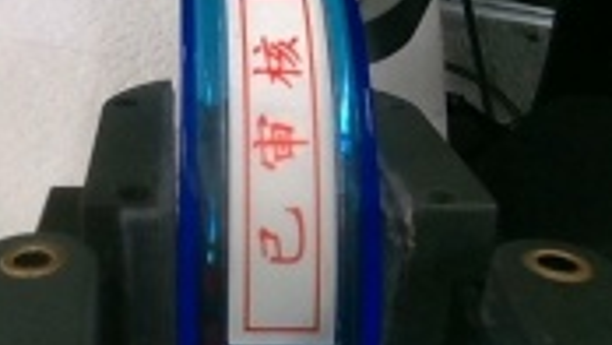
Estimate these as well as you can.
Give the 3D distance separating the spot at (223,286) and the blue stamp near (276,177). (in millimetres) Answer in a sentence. The distance of the spot at (223,286) from the blue stamp near (276,177) is about 15 mm.
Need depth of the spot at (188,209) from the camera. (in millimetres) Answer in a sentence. As far as I can tell, the spot at (188,209) is 93 mm from the camera.
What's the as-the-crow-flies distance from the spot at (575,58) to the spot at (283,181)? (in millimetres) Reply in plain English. Straight-line distance, the spot at (575,58) to the spot at (283,181): 377 mm.
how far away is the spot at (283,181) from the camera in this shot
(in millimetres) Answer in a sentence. Seen from the camera, the spot at (283,181) lies at a depth of 95 mm.
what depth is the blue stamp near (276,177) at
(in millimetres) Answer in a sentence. The camera is separated from the blue stamp near (276,177) by 94 mm.
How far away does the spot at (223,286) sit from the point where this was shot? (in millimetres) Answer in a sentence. The z-distance from the camera to the spot at (223,286) is 92 mm.
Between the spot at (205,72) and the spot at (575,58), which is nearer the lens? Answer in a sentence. When the spot at (575,58) and the spot at (205,72) are compared by distance to the camera, the closer is the spot at (205,72).
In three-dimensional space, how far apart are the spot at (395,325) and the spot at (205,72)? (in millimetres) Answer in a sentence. The estimated distance from the spot at (205,72) to the spot at (395,325) is 39 mm.
